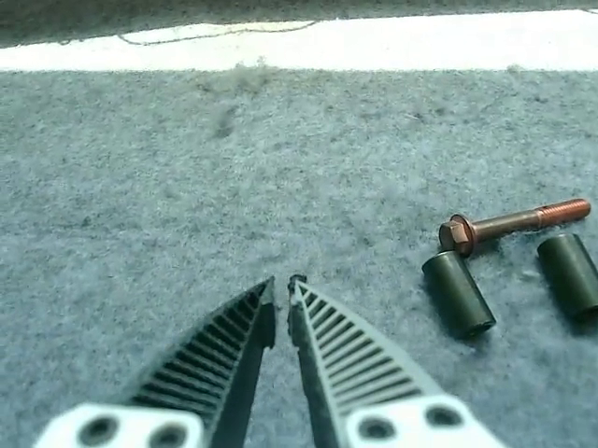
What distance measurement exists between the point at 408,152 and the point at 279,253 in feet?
0.318

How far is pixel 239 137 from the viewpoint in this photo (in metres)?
0.260

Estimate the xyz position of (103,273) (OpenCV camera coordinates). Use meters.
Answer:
(-0.099, 0.026, 0.215)

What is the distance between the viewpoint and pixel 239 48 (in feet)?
1.026

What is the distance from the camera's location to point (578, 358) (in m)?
0.174

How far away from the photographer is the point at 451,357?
17.8cm

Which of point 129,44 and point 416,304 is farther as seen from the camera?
point 129,44

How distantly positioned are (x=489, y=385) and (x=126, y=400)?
14.6 centimetres

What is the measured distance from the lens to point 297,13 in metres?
0.332

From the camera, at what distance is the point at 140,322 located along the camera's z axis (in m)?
0.198

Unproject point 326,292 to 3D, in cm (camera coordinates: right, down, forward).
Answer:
(1.3, 3.3, 19.9)

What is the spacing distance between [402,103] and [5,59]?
0.309 m

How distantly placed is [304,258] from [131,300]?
8.6 cm

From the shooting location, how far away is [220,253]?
21.5cm

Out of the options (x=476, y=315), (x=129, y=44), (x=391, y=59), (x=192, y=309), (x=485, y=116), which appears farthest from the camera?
(x=129, y=44)

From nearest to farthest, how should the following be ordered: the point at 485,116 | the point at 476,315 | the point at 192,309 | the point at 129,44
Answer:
the point at 476,315, the point at 192,309, the point at 485,116, the point at 129,44

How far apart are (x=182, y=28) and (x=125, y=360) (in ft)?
0.850

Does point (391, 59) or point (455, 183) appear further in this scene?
point (391, 59)

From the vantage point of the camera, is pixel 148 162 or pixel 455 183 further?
pixel 148 162

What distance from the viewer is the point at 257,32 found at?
0.322 metres

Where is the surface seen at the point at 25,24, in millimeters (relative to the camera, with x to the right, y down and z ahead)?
(-233, -169, 358)

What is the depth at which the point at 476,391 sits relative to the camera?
170mm

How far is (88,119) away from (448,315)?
0.830 ft
